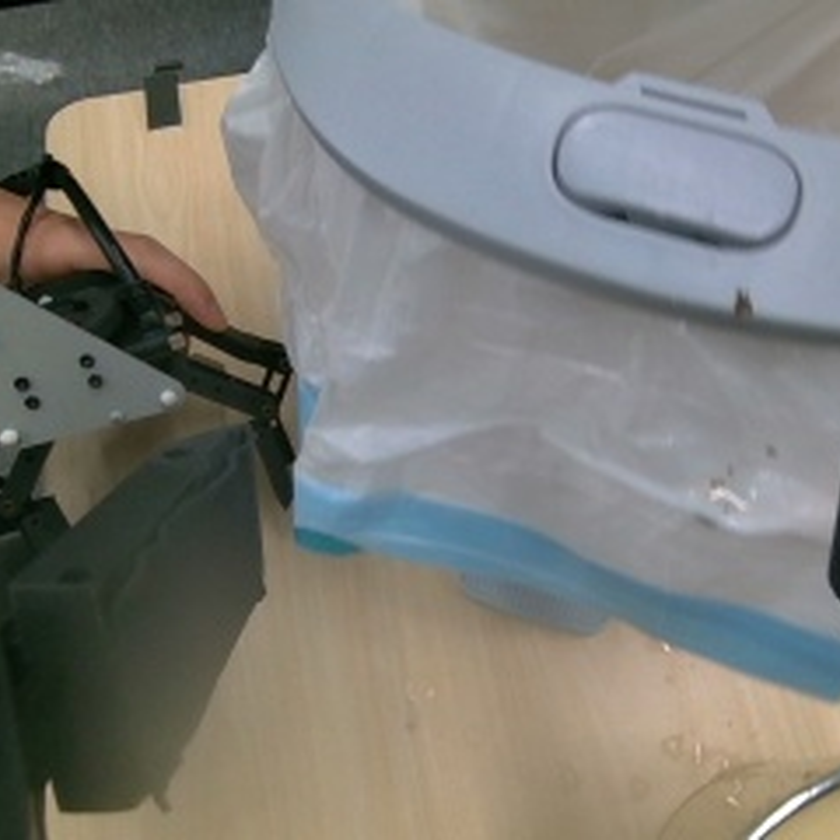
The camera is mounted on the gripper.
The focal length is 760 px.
Seen from the camera, which is farther off, the blue hem or the push-button latch?
the blue hem

How big is the push-button latch along its longest side? Give it in mm. A rough figure will do.
39 mm

